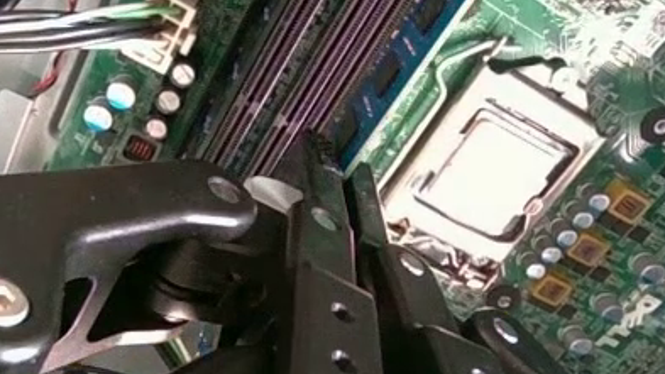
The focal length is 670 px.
[request] Determine the physical width of the processor socket.
[reply] 5.5 cm.
